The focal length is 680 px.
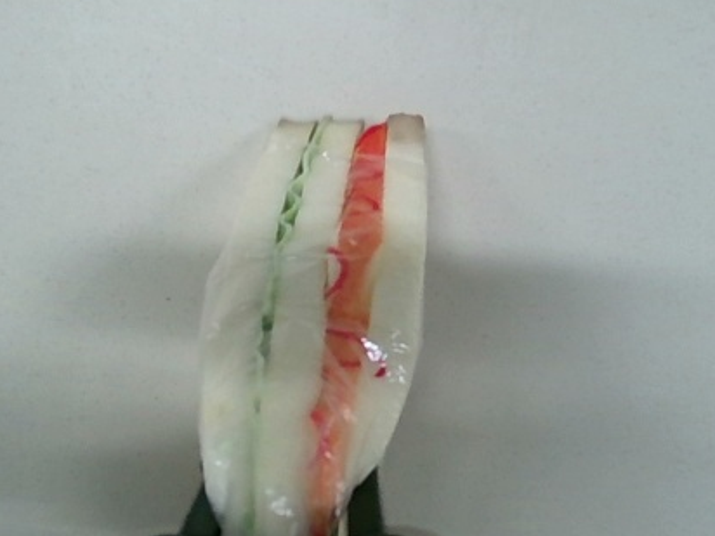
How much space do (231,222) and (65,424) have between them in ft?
0.288

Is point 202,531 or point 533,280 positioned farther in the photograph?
point 533,280

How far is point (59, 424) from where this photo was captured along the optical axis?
0.723 ft

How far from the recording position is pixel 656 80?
8.53 inches

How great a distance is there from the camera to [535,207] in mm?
221

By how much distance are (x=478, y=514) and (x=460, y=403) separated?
1.71 inches

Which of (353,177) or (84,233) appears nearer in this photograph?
(353,177)

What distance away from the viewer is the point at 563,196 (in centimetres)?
22.1

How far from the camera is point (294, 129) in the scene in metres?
0.202

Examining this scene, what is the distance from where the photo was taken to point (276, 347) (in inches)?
5.25

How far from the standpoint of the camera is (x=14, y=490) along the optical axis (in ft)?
0.731

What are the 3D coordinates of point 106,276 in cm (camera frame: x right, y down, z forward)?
(-8.0, 0.3, 21.3)

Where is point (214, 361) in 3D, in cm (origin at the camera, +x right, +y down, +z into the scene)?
(-2.9, 1.9, 13.5)

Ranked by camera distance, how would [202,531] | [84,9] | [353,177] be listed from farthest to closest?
[84,9] > [353,177] > [202,531]

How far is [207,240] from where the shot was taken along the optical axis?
214 mm

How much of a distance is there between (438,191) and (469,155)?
15 mm

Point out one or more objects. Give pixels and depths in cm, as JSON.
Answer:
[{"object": "sandwich", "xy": [320, 358], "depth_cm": 13.2}]

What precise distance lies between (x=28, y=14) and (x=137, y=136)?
0.151ft
